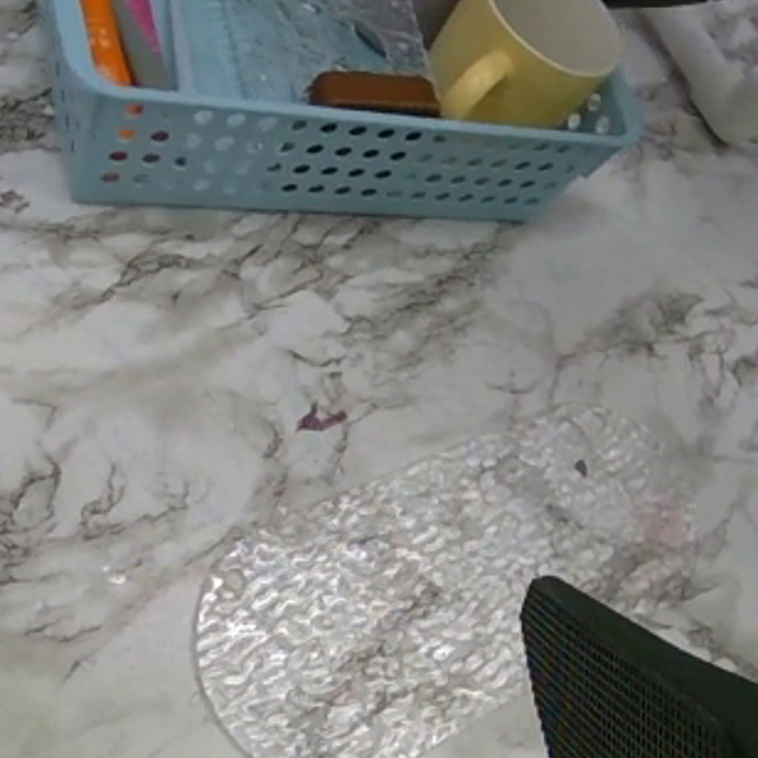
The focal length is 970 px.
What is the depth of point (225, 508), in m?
0.42
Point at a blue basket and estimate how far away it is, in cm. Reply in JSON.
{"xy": [139, 146], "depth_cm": 42.4}
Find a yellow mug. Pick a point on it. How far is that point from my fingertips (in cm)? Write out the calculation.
Where the fingertips would meet: pixel (232, 599), depth ~ 14.9 cm
Yellow mug: pixel (550, 65), depth ~ 45.0 cm
Forward = object depth - fingertip depth = 45.0 - 14.9 = 30.1 cm
Right of the fingertips ~ 13.5 cm
Down from the fingertips ~ -21.2 cm
Distance = sqrt(forward**2 + right**2 + down**2) = sqrt(30.1**2 + 13.5**2 + (-21.2)**2) = 39.2 cm
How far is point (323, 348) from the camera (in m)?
0.47
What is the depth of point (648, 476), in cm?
51.9
